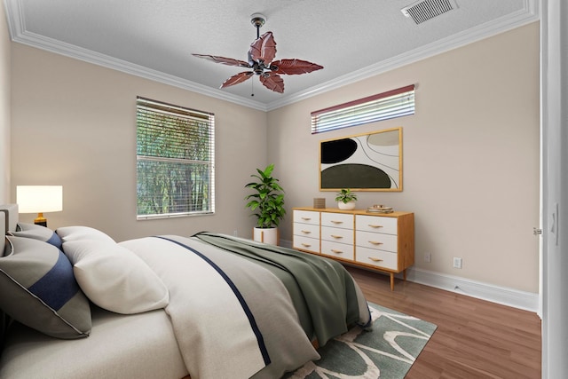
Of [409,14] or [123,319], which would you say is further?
[409,14]

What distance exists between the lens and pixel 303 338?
144 cm

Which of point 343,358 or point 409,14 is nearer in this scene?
point 343,358

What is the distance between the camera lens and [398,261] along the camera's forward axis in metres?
2.89

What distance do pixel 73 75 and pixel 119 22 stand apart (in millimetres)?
987

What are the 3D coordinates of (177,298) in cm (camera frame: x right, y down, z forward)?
(-50, 51, 127)

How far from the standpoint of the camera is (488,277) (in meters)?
2.70

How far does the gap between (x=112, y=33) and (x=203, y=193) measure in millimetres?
2308

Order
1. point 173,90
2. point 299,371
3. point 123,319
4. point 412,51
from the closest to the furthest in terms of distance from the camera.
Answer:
point 123,319 < point 299,371 < point 412,51 < point 173,90

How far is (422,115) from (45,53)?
4237 millimetres

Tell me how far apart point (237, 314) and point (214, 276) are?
0.90 feet

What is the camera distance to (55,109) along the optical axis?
2984mm

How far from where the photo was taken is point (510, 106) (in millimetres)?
2570

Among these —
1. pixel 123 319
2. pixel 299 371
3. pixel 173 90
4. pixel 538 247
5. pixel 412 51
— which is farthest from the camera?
pixel 173 90

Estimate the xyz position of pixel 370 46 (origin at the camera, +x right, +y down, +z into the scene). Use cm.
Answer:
(98, -162, 306)

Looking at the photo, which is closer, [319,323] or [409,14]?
[319,323]

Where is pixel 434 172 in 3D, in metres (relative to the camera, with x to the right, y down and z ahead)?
(1.70, -0.19, 3.06)

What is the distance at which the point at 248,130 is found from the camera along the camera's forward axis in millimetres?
4848

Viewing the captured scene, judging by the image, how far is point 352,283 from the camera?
1.98 m

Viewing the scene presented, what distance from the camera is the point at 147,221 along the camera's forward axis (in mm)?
3668

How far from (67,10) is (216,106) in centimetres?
216

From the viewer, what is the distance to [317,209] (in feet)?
12.0

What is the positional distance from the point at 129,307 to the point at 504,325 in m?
2.72
